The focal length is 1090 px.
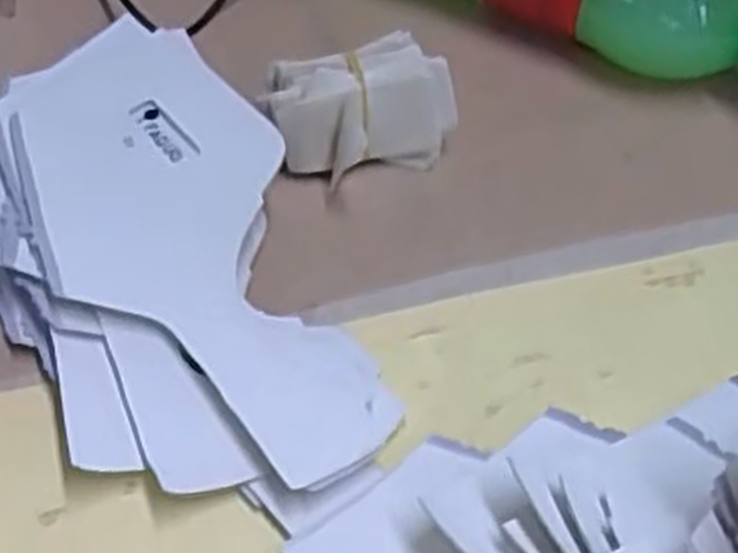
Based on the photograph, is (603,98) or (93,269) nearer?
(93,269)

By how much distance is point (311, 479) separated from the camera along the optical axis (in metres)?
0.33

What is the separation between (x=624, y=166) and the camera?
0.43 m

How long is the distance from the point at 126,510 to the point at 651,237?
0.21 metres

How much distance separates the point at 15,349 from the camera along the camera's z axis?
0.37m

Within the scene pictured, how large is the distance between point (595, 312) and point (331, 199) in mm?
109

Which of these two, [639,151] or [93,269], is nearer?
[93,269]

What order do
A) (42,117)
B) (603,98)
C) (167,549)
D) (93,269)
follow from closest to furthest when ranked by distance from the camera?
(167,549), (93,269), (42,117), (603,98)

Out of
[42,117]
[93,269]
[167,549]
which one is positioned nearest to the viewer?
[167,549]

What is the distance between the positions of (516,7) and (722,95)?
0.322ft

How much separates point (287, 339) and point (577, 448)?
0.10 metres

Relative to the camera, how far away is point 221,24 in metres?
0.51

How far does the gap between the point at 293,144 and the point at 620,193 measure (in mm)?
128

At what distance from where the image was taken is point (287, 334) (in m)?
0.37

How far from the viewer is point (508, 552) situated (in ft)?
1.00

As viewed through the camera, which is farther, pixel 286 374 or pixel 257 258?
pixel 257 258

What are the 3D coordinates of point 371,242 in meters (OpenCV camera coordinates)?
(0.001, -0.013, 0.411)

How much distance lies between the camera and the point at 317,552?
30.6 cm

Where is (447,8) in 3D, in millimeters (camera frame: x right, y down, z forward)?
(36, -122, 494)

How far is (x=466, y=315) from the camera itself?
1.272 feet

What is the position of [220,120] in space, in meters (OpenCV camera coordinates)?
(-0.056, -0.059, 0.407)

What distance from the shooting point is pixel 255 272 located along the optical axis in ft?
1.30

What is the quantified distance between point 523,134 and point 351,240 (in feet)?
0.28
